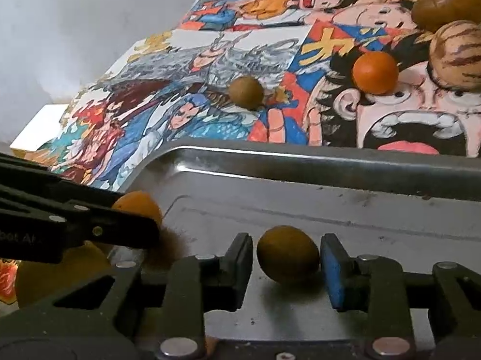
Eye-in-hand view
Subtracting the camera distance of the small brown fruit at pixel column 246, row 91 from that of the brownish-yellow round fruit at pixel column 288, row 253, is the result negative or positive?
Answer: negative
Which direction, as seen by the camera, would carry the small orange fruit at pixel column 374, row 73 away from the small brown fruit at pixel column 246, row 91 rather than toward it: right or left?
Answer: right
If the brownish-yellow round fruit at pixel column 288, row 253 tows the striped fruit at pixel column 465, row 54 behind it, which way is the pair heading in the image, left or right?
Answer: left
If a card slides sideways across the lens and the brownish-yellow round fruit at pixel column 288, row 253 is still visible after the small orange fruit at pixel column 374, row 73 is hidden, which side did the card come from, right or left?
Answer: right
